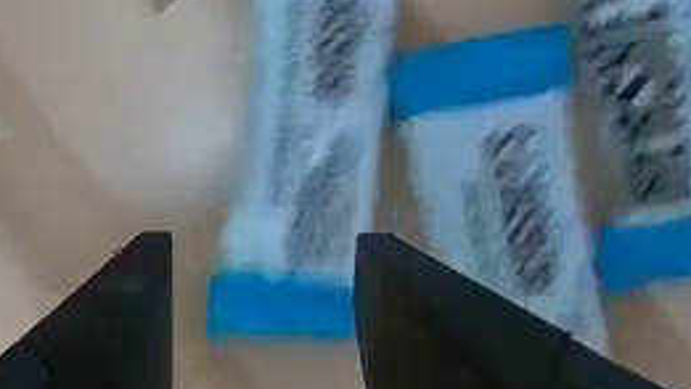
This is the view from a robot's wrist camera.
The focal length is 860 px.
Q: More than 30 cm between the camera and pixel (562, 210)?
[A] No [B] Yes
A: [A]
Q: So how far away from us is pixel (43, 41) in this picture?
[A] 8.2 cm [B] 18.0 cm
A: [B]
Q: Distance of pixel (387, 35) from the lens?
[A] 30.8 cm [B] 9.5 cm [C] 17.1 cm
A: [C]
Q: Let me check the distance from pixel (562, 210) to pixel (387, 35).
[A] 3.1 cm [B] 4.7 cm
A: [B]
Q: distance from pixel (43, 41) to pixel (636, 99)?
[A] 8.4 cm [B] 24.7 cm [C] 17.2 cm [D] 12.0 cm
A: [D]
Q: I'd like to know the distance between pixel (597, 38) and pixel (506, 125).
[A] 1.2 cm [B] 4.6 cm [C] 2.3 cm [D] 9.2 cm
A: [C]
